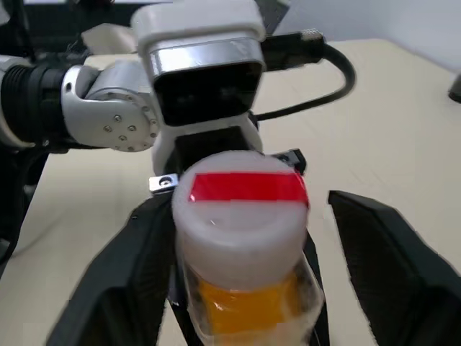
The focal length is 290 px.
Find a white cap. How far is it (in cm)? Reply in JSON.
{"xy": [240, 201], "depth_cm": 7.8}
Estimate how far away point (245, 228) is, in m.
0.073
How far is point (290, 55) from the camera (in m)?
0.114
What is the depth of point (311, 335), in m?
0.097
